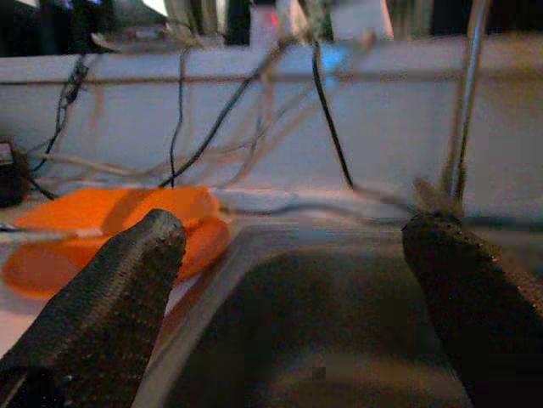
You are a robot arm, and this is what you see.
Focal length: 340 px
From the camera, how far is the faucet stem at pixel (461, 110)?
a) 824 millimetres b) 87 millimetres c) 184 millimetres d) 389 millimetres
d
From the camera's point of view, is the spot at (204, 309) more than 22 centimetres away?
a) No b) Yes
b
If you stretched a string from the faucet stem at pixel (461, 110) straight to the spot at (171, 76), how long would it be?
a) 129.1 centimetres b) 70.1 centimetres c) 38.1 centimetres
c
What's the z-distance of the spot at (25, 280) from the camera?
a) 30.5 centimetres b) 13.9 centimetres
a
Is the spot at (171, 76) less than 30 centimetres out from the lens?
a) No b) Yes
a
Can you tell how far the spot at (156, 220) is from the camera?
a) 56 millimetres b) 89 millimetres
b
